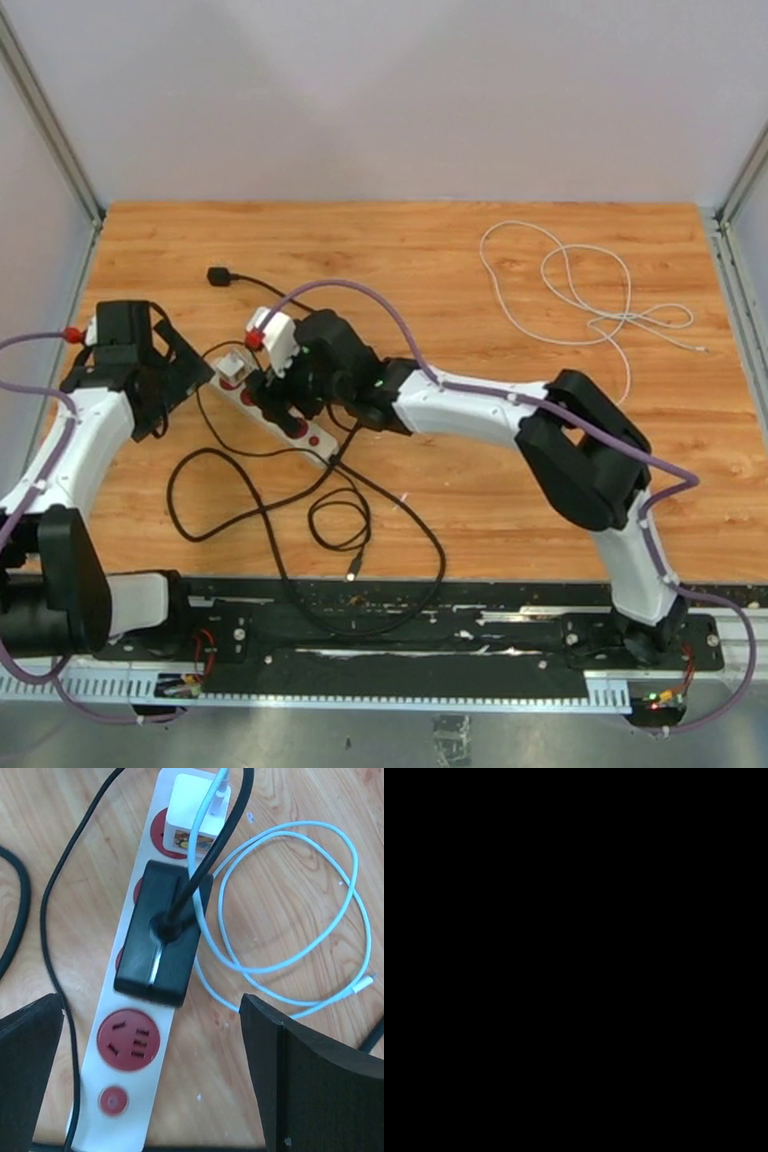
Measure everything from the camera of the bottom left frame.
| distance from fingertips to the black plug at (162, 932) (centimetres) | 3.1 |
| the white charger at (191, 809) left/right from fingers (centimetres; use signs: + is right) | +2.1 |
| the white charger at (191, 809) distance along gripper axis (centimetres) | 10.2 |
